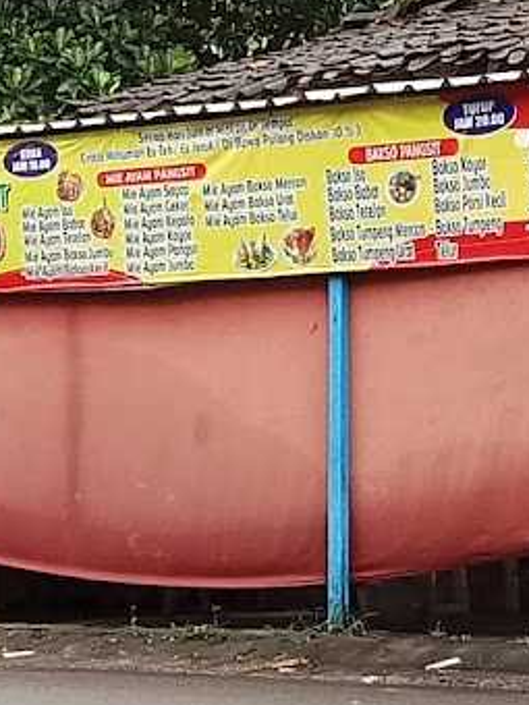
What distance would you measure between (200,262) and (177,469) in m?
1.43

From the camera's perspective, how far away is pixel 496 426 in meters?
15.9

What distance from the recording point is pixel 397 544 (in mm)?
16518

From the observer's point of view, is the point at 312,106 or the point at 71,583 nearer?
the point at 312,106

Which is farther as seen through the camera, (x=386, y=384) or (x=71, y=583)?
(x=71, y=583)

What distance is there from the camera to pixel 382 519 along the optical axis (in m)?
16.6

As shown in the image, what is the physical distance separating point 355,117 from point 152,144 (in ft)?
5.42

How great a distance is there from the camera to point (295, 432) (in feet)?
55.7

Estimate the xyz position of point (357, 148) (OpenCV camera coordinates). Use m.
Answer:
(0.61, -1.33, 16.69)

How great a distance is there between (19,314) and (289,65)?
2.64 metres

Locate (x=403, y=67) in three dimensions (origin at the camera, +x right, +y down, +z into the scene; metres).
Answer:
(0.91, -1.86, 16.70)

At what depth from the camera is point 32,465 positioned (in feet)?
59.8

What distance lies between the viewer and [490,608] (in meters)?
18.9

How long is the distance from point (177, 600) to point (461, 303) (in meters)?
4.33

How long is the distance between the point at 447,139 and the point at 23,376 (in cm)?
386

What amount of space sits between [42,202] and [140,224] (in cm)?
87

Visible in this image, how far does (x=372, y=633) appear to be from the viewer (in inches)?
653

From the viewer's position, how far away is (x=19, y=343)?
18373 millimetres

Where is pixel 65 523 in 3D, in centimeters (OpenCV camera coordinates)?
(-141, 121, 1809)

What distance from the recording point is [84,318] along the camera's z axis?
18.0 meters
